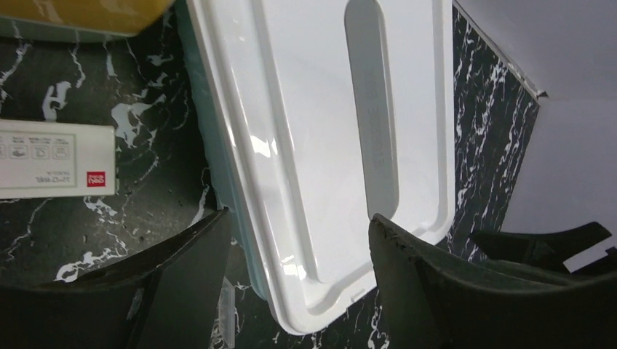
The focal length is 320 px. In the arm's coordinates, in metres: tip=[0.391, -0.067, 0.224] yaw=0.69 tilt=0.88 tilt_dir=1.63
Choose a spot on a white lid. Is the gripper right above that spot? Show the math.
White lid: pixel (294, 120)
Going straight down, the gripper lands at: (251, 193)
Error right in the picture ≈ 0.028 m
Error up in the picture ≈ 0.043 m
Picture right, in the arm's axes = (cos(yaw), sin(yaw)) = (cos(0.69), sin(0.69)) = (0.771, 0.637)
Picture up, in the arm's axes = (-sin(yaw), cos(yaw)) = (-0.637, 0.771)
Move = error right × picture right + error up × picture up = 0.028 × (0.771, 0.637) + 0.043 × (-0.637, 0.771) = (-0.006, 0.051) m
Target = tip + move = (0.391, -0.067) + (-0.006, 0.051) = (0.385, -0.016) m
Length of the move = √((-0.006)² + 0.051²) = 0.051 m
Lined up (within 0.02 m)? 0.051 ≥ 0.02, so no
